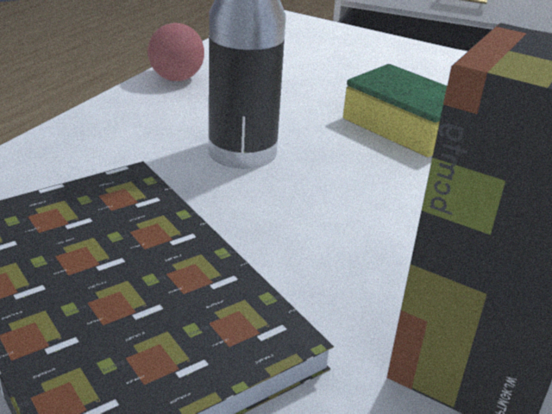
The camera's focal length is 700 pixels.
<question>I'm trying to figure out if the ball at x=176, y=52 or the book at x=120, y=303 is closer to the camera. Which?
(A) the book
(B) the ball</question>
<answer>(A) the book</answer>
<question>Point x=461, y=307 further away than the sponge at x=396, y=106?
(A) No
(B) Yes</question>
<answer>(A) No</answer>
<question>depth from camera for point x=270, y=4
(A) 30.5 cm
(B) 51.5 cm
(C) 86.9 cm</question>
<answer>(B) 51.5 cm</answer>
